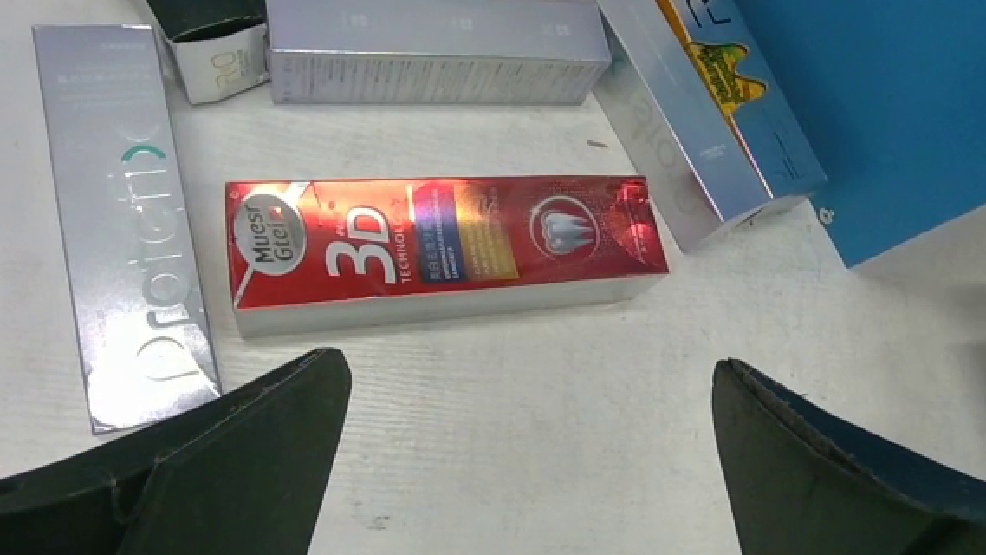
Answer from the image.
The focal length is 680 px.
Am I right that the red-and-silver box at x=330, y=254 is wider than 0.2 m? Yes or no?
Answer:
No
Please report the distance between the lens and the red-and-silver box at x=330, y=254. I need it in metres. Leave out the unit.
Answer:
0.279
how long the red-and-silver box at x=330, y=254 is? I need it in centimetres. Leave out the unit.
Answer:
19.1
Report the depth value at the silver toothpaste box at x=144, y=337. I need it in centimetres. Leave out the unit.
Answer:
24.9
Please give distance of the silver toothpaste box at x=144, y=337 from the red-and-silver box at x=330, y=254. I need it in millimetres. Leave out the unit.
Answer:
74
